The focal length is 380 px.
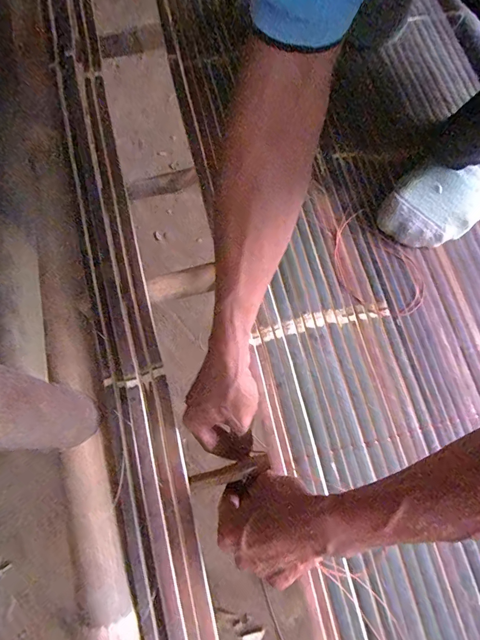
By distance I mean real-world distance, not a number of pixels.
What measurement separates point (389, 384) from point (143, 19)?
785 mm

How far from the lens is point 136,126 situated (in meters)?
0.929

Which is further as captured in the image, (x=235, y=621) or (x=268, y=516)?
(x=235, y=621)

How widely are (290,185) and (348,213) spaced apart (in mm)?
180

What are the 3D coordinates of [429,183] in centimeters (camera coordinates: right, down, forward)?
(22.4, -16.2, 44.6)

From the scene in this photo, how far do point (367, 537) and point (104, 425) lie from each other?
272 mm

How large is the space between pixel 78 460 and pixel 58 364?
0.100 m

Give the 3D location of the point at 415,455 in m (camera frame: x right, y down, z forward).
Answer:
(0.184, 0.142, 0.394)

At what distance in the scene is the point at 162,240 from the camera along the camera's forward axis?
2.767ft

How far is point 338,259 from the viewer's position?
457 millimetres

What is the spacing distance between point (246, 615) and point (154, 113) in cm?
109.8

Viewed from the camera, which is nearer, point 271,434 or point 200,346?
point 271,434

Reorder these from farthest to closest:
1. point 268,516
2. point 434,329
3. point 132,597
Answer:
point 434,329 > point 132,597 > point 268,516

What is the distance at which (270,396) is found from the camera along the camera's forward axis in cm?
41.0

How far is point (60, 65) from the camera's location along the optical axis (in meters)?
0.498

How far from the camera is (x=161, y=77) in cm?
93.4

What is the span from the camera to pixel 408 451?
1.294 feet

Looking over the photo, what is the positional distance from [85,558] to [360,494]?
0.267 metres

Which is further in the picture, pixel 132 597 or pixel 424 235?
pixel 424 235

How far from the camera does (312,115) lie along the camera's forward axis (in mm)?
297

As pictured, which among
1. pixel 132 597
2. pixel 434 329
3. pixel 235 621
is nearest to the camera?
pixel 132 597

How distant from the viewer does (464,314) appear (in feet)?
1.458

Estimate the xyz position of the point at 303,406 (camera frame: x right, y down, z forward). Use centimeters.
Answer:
(6.9, 9.4, 41.0)
